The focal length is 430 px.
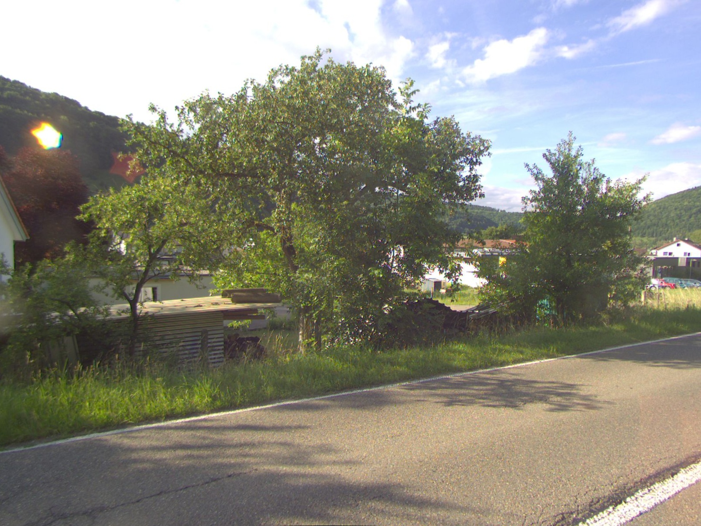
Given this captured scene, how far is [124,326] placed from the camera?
23.3ft

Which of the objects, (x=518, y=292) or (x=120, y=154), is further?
(x=518, y=292)

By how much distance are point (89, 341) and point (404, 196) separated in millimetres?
5766

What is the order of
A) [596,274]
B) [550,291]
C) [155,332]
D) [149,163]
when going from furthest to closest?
[550,291] → [596,274] → [149,163] → [155,332]

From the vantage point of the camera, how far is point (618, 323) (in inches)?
423

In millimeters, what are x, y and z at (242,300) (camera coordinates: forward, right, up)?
(8446, -2139, -711)

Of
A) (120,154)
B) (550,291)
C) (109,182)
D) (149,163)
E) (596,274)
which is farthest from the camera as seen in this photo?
(550,291)

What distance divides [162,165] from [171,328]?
154 inches

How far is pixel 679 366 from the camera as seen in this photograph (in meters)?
6.82

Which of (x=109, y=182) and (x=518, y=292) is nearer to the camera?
(x=109, y=182)

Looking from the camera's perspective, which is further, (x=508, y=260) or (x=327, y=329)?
(x=508, y=260)

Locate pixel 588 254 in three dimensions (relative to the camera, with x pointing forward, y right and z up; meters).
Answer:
(13.02, 6.98, 0.24)

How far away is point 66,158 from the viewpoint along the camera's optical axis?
28.0m

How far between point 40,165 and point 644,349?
3273 centimetres

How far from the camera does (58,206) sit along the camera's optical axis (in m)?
25.7

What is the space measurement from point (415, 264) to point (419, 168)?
7.20 feet

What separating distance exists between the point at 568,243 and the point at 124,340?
11.1m

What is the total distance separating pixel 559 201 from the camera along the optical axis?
1317cm

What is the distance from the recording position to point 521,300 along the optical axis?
1232 cm

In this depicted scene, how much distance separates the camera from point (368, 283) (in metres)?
8.30

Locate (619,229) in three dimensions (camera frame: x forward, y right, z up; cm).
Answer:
(1223, 738, 87)

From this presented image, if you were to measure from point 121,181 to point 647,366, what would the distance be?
7.96 m

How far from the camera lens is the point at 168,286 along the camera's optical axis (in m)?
16.0
